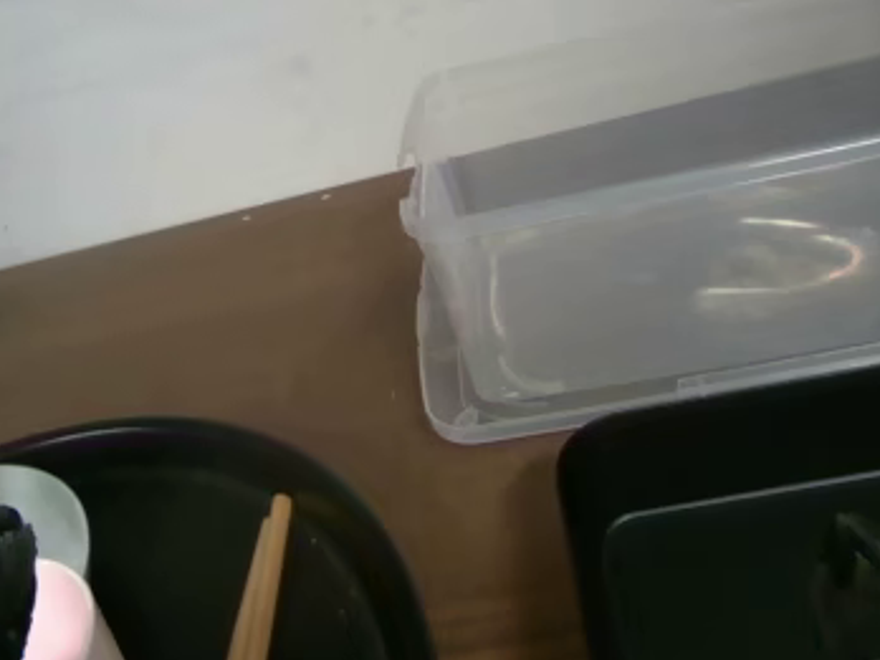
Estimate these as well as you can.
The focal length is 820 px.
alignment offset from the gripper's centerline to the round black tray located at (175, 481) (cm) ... left 11.2, down 18.0
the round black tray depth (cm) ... 37.4
